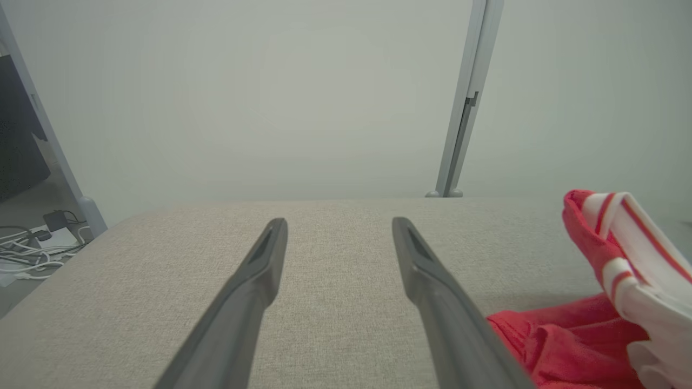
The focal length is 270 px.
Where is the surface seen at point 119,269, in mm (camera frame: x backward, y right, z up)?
(-285, -255, -71)

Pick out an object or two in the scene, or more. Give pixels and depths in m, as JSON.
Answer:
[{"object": "plain pale wall", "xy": [243, 80], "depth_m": 0.580}]

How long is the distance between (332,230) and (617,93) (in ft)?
2.85

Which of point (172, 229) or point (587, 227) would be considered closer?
point (587, 227)

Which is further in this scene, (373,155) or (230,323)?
(373,155)

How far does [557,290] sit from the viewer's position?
252mm

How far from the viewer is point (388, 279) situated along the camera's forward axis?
0.865 feet

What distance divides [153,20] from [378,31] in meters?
0.46

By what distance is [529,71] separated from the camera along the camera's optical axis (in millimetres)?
622

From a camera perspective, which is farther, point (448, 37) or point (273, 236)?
point (448, 37)

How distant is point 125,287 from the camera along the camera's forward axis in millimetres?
261

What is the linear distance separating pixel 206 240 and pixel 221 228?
2.9 centimetres

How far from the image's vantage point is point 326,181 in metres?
0.71

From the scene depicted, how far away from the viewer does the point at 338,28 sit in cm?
54.7

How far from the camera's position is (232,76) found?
0.57 metres

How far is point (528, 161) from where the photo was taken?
73.8cm

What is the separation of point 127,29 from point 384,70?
546mm

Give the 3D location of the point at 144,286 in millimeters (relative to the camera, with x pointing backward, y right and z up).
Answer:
(-260, -205, -82)
